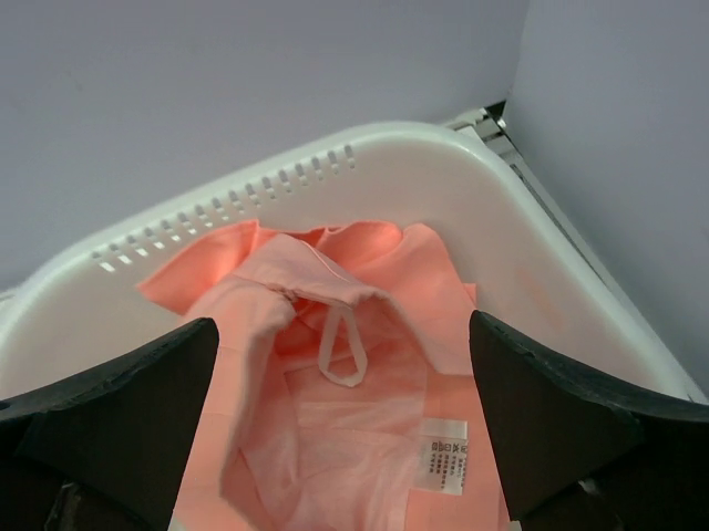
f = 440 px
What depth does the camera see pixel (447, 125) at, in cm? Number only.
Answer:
48.6
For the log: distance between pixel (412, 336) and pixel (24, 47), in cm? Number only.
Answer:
30.8
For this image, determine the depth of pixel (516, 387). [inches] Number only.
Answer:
4.2
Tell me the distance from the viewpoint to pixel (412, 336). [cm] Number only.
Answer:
25.1
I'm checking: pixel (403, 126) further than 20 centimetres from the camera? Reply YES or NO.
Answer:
YES.
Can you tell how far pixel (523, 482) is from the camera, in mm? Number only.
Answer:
102
